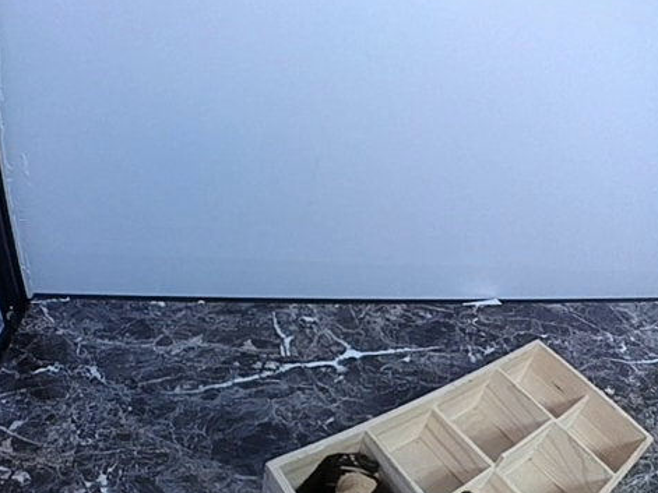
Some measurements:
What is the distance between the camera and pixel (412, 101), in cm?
Roughly 47.7 cm.
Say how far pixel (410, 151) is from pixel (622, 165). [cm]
Roughly 31.7 cm.
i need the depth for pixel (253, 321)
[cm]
Roughly 50.2 cm.
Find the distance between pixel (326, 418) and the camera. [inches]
Roughly 15.7 in.
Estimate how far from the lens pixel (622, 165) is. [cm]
Roughly 56.5 cm.
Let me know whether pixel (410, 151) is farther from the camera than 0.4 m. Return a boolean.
True
